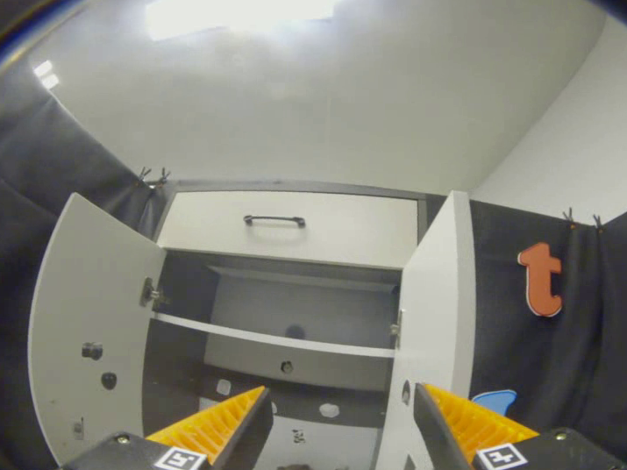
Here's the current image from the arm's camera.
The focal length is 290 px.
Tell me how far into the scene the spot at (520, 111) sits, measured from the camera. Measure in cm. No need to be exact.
136 cm
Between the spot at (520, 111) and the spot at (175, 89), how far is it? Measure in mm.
2369 mm
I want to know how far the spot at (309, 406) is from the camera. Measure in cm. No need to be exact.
57 cm
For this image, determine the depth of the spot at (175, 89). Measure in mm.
1599 mm
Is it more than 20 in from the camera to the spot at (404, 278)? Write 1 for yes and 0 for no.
0
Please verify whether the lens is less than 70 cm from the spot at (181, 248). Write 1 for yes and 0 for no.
1
